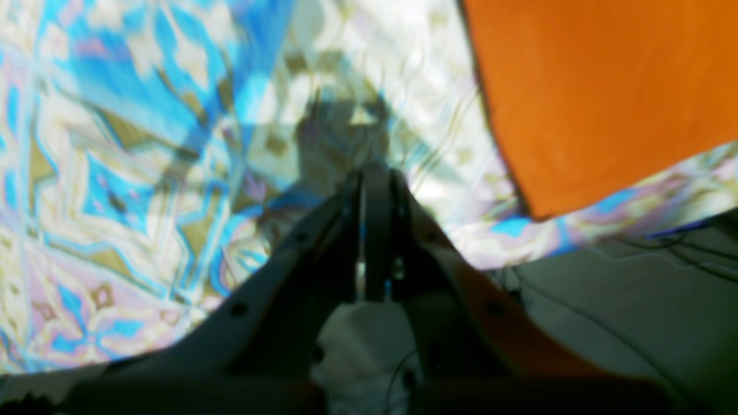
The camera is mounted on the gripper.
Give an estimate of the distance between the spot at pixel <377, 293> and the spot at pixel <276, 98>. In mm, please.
85
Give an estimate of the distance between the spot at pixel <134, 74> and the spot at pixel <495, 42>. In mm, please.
139
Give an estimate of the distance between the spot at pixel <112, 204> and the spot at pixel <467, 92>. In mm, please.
170
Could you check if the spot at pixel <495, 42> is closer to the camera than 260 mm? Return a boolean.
True
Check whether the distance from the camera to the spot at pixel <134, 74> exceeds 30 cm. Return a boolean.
False
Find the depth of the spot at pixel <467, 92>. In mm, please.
119
